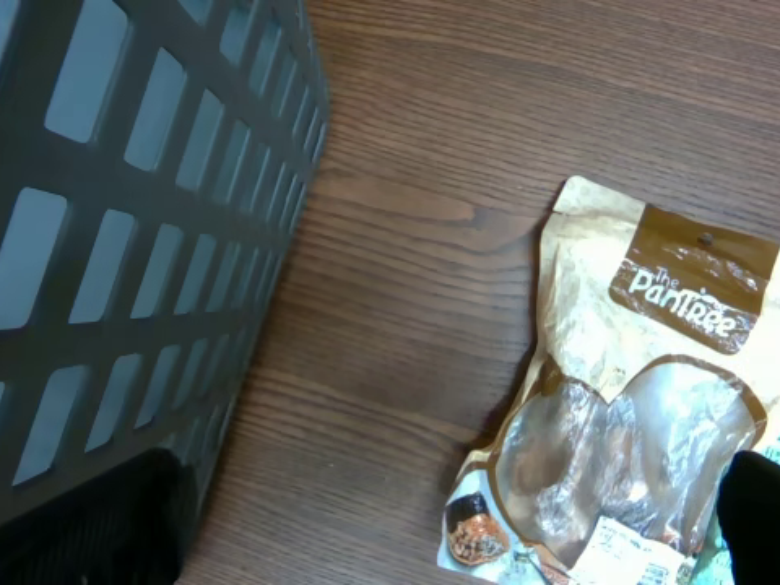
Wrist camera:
1. If you cut the picture in two and binned the half without the part of the brown Pantree snack bag at (699, 319), which half, left or right, did you bin?
[a] left
[b] right
a
2. To put the brown Pantree snack bag at (699, 319) dead centre, is aiming the camera a bit more to the left the correct fix?
[a] no
[b] yes
a
